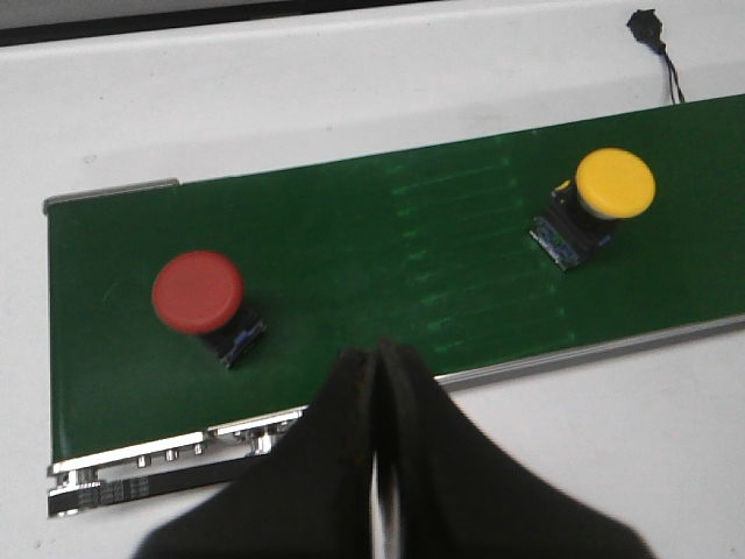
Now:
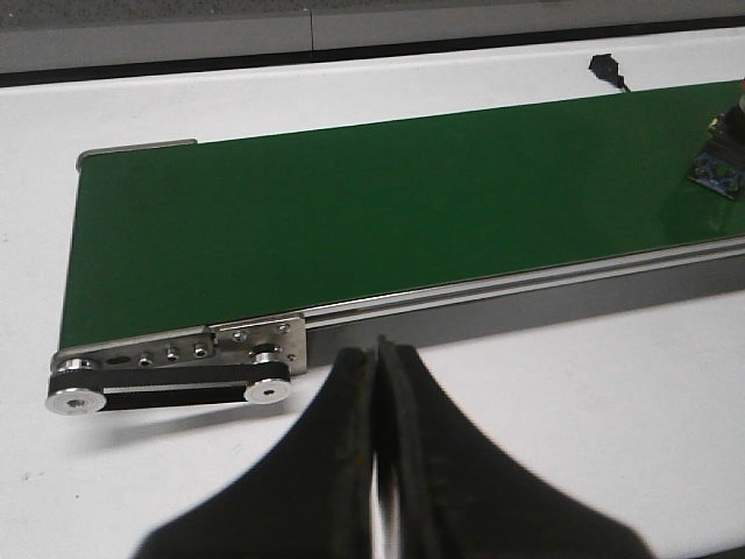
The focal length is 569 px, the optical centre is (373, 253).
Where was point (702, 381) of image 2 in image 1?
[702, 434]
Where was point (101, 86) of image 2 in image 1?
[59, 53]
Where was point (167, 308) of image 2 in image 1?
[161, 409]
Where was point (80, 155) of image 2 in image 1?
[46, 200]
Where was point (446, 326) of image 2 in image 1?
hidden
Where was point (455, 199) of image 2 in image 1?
[468, 260]
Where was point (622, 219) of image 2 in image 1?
[646, 286]
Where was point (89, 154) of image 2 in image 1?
[55, 201]
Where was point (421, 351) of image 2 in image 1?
hidden
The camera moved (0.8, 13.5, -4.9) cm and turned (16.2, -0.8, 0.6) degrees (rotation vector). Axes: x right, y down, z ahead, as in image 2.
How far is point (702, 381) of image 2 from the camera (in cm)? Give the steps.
In image 1: (702, 434)
Lens distortion: small
With the camera's turn undone = (702, 434) rotated by (-16.2, 0.8, -0.6) degrees = (765, 633)
Disparity in y = 633 − 381 = 252 px
Pixels from centre = 633 − 253 = 380 px
Depth = (focal length × move down − pixels from centre × move ahead) ÷ disparity = (569 × 13.5 − 380 × (-4.9)) ÷ 252 = (7681.5 − (-1862)) ÷ 252 = 9543.5 ÷ 252 = 37.9 cm
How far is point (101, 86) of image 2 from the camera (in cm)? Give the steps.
In image 1: (59, 53)
Lens distortion: small
With the camera's turn undone = (59, 53) rotated by (-16.2, 0.8, -0.6) degrees = (85, 225)
Disparity in y = 225 − 86 = 139 px
Pixels from centre = 225 − 253 = -28 px
Depth = (focal length × move down − pixels from centre × move ahead) ÷ disparity = (569 × 13.5 − (-28) × (-4.9)) ÷ 139 = (7681.5 − 137.2) ÷ 139 = 7544.3 ÷ 139 = 54.3 cm
